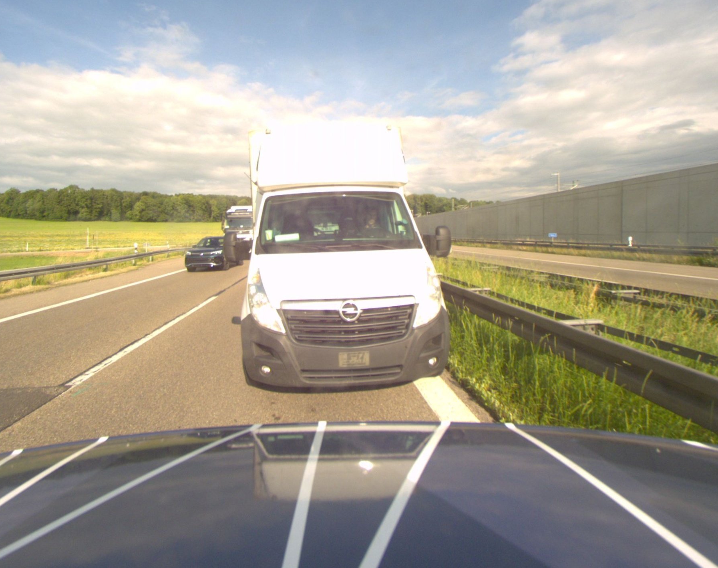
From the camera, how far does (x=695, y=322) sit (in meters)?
4.60

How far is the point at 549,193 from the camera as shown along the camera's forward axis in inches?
1575

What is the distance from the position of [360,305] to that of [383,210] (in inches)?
68.5

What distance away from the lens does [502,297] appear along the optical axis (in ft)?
22.7

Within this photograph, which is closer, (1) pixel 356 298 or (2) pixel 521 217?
(1) pixel 356 298

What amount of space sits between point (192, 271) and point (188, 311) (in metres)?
9.06

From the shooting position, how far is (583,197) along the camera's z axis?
35309 mm

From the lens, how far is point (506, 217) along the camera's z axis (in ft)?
160

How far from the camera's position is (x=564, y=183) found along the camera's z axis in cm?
7093

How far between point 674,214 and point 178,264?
33.4m

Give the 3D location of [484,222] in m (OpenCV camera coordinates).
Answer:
(18.00, -9.19, 55.09)

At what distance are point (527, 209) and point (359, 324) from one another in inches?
1822

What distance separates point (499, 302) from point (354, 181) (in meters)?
3.56

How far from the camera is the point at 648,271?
55.3 feet

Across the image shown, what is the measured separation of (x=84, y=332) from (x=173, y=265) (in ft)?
53.0

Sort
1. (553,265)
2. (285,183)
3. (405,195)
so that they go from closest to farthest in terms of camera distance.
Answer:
(285,183), (405,195), (553,265)

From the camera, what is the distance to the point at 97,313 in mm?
8176

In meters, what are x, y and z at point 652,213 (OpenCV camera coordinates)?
(21.30, -5.33, 28.79)

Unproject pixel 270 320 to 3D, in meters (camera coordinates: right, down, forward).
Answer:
(-0.75, 0.30, 3.03)

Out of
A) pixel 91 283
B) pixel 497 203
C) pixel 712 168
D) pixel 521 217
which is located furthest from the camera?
pixel 497 203

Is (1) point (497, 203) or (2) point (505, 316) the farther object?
(1) point (497, 203)

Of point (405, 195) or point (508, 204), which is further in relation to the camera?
point (508, 204)

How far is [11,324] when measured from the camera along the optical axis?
7265 mm
